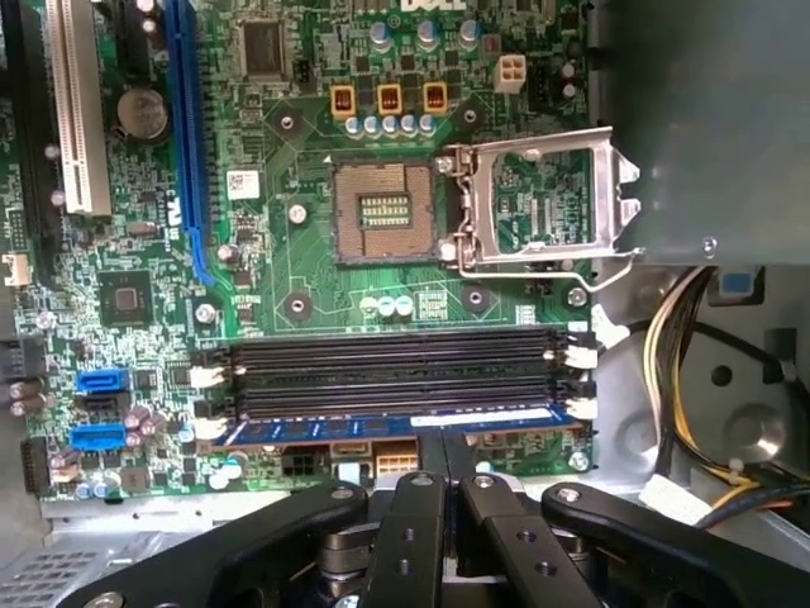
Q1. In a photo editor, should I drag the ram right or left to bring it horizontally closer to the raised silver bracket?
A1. Right

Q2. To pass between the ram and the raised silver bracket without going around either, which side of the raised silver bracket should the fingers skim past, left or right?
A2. Left

